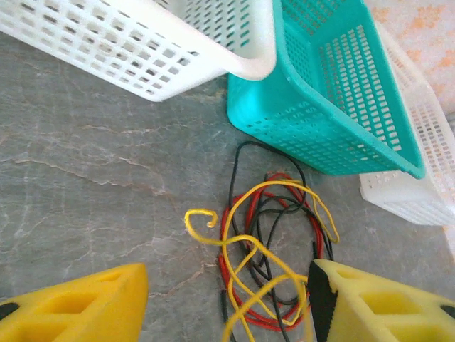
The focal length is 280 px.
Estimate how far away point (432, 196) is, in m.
0.340
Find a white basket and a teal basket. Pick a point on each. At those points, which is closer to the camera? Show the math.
White basket: at (157, 49), depth: about 16.5 cm
Teal basket: at (329, 108), depth: about 21.6 cm
Comparison: 16.5 < 21.6
Answer: white basket
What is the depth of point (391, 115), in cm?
37.7
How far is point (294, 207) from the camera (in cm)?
32.0
